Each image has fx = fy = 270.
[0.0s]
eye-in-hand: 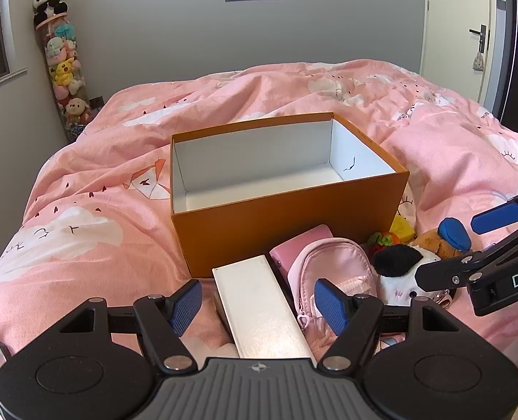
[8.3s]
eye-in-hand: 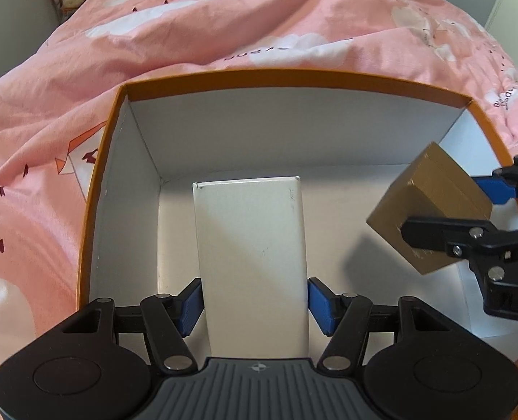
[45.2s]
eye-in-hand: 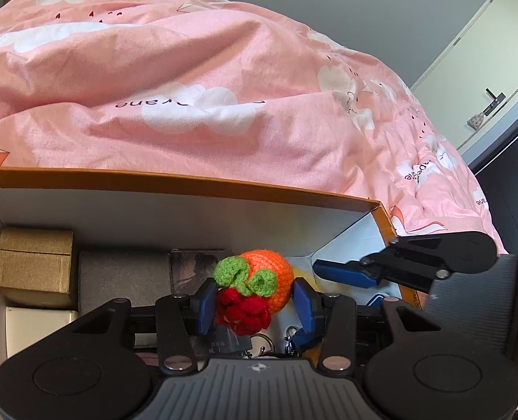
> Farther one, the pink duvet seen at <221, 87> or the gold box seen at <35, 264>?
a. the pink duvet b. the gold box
a
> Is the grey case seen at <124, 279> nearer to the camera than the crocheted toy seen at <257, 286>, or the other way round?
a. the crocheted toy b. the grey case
a
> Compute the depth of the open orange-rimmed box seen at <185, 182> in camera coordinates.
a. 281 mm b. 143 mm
b
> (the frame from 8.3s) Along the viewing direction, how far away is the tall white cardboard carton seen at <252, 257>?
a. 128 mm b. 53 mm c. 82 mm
a
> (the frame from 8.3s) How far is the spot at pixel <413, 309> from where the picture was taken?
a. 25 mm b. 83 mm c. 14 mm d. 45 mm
b
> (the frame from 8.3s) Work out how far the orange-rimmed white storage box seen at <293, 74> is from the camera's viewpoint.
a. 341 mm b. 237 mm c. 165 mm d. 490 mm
c
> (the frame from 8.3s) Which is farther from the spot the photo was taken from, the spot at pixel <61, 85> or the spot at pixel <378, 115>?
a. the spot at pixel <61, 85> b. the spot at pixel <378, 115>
a
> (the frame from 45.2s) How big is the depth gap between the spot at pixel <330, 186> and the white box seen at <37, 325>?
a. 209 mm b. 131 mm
a
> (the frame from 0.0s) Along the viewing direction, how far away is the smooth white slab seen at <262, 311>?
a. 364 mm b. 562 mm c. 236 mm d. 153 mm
c
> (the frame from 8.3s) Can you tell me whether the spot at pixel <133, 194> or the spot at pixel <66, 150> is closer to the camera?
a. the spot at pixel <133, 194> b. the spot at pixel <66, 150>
a
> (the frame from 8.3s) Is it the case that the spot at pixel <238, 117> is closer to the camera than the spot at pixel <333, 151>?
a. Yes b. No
a
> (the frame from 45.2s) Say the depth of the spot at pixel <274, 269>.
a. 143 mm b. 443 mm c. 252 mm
a
